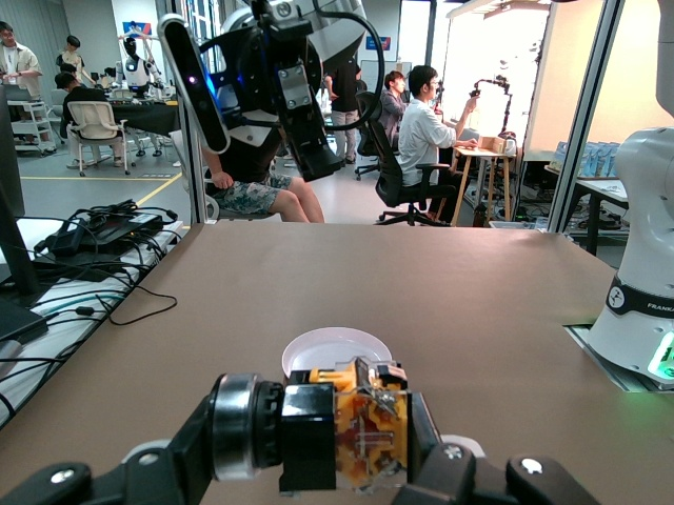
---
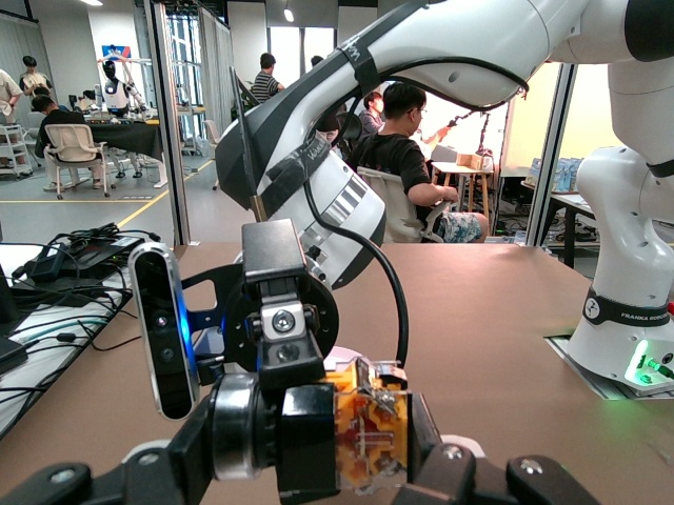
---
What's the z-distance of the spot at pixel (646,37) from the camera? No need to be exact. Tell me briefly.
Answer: 387 mm, roughly.
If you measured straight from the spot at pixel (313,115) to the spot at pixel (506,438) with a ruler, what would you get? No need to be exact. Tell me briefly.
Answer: Straight line: 530 mm.
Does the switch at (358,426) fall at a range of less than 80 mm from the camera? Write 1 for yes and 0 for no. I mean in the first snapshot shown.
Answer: 0
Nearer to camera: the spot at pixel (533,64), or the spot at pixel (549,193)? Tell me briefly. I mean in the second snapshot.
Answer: The spot at pixel (533,64) is nearer the lens.
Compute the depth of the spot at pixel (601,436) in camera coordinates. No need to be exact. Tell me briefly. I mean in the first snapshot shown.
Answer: About 576 mm.
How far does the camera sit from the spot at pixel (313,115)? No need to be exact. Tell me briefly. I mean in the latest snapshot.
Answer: I'd say 385 mm.
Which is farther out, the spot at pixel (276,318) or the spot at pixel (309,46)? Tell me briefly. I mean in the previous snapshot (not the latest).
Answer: It's the spot at pixel (276,318).
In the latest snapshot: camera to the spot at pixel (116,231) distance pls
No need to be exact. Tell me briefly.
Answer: Close to 1282 mm.
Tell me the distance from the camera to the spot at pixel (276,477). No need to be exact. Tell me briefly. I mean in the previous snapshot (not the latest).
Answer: Close to 500 mm.
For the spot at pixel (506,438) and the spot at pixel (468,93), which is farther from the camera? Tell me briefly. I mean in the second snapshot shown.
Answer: the spot at pixel (506,438)
